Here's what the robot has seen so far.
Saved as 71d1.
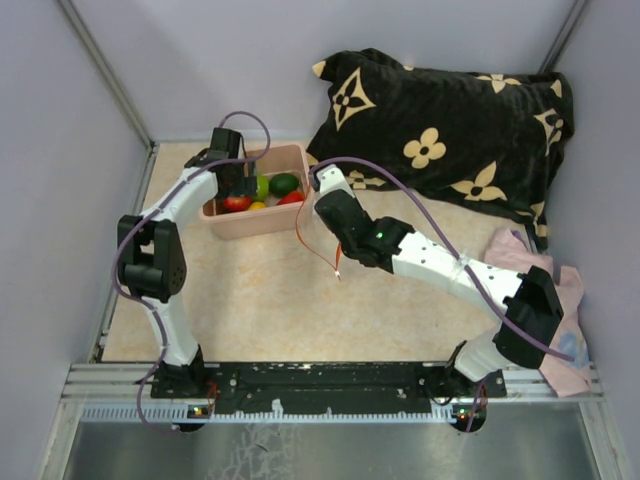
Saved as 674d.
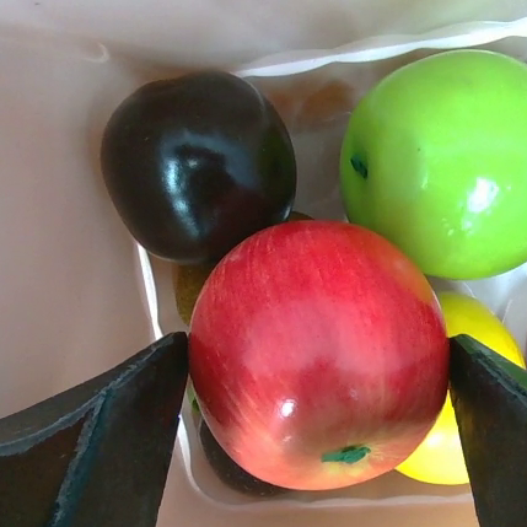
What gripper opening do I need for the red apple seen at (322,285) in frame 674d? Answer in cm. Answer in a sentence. I'd put it at 7.1 cm.
